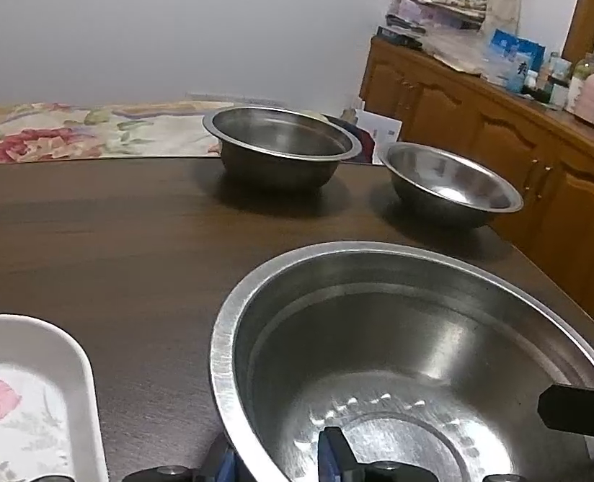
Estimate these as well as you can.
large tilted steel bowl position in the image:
column 423, row 369
